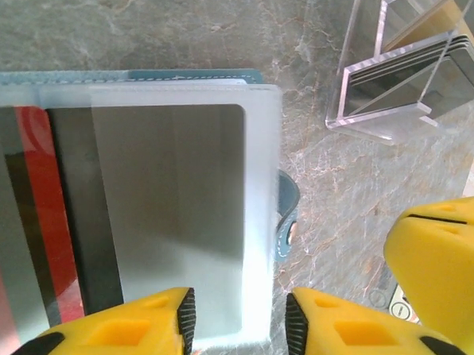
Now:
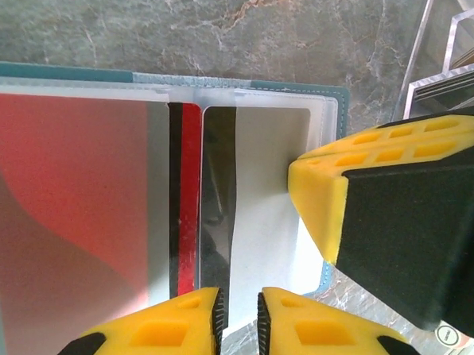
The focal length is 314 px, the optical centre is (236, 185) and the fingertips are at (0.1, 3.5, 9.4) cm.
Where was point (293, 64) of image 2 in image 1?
[208, 49]
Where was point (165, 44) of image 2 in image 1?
[38, 27]
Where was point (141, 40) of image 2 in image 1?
[4, 21]
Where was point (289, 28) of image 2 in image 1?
[199, 9]
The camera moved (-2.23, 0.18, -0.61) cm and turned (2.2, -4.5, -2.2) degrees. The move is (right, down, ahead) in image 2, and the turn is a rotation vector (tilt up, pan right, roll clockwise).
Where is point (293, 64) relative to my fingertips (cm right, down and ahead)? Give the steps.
In image 1: (208, 49)
Lens distortion: small
With the camera's turn undone = (208, 49) rotated by (-2.2, 4.5, 2.2) degrees = (238, 63)
Shift in x = 238 - 293 = -55 px
Pixels from centre = 238 - 236 = 2 px
Depth = (focal length * move right - pixels from centre * move ahead) / shift = (314 * (-2.23) - 2 * (-0.61)) / (-55) = (-700.22 - (-1.22)) / (-55) = -699 / (-55) = 12.7 cm
Right of the camera = (x - centre x) * depth / focal length = (293 - 236) * 12.7 / 314 = 2.3 cm
Down from the camera = (y - centre y) * depth / focal length = (64 - 185) * 12.7 / 314 = -4.9 cm
Offset = (right, down, depth) - fingertips = (2.3, -4.9, 12.7) - (0.1, 3.5, 9.4) = (2.2, -8.4, 3.3) cm
Between the fingers? no
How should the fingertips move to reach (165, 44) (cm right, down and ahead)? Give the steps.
In image 1: (38, 27)
Lens distortion: small
With the camera's turn undone = (38, 27) rotated by (-2.2, 4.5, 2.2) degrees = (80, 42)
Shift in x = 80 - 165 = -85 px
Pixels from centre = 80 - 236 = -156 px
Depth = (focal length * move right - pixels from centre * move ahead) / shift = (314 * (-2.23) - (-156) * (-0.61)) / (-85) = (-700.22 - 95.16) / (-85) = -795.38 / (-85) = 9.4 cm
Right of the camera = (x - centre x) * depth / focal length = (165 - 236) * 9.4 / 314 = -2.1 cm
Down from the camera = (y - centre y) * depth / focal length = (44 - 185) * 9.4 / 314 = -4.2 cm
Offset = (right, down, depth) - fingertips = (-2.1, -4.2, 9.4) - (0.1, 3.5, 9.4) = (-2.2, -7.7, 0.0) cm
Between the fingers? no
